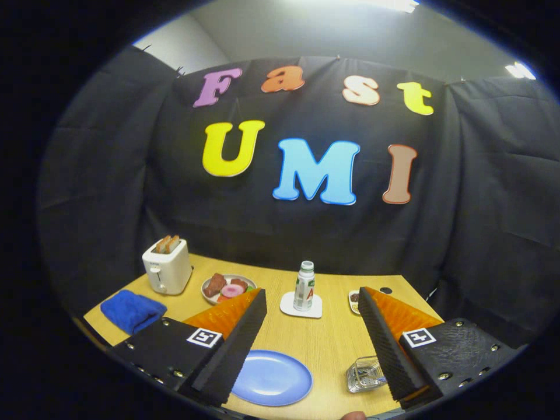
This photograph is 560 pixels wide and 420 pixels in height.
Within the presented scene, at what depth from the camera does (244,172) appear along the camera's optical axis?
0.816m

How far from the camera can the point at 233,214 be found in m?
0.848

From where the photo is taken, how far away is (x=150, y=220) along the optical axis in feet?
3.077

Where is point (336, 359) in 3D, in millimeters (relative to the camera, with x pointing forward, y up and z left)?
(292, -395, -107)

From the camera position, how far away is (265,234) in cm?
83.3

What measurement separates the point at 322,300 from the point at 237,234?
0.490m

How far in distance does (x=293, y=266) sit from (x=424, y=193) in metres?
0.728

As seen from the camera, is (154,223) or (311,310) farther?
(154,223)

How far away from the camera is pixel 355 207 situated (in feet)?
2.463

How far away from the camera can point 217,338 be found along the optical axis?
0.064 m

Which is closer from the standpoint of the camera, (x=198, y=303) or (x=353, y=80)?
(x=198, y=303)

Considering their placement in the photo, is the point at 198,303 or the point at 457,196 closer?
the point at 198,303

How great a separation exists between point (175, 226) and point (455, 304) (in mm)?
1489

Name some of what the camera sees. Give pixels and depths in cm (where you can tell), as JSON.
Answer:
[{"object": "small dish", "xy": [353, 300]}, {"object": "blue plate", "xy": [272, 379]}, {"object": "white coaster", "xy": [288, 307], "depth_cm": 52.6}, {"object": "wooden table", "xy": [328, 344], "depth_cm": 35.3}, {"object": "wire cutlery holder", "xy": [363, 373]}, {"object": "white toaster", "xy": [167, 267], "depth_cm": 51.1}]

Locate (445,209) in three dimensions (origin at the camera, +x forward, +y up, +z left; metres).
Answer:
(0.628, 0.011, -0.739)

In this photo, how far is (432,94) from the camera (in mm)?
576

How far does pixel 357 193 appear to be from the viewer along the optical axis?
740 mm

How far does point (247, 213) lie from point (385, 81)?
100.9 cm
